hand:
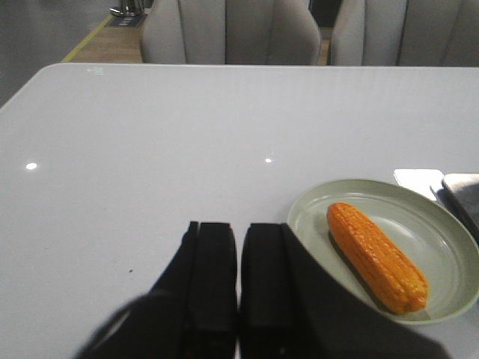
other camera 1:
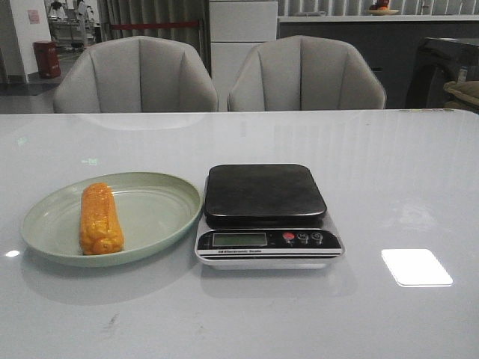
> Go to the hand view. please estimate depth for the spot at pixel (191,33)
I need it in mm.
1054 mm.
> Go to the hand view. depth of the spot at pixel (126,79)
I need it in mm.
758 mm.
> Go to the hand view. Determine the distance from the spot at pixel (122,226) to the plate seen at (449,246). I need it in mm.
367 mm.
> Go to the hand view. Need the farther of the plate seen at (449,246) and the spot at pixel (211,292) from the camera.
The plate seen at (449,246).
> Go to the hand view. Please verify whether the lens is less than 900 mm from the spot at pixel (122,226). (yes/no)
Yes.
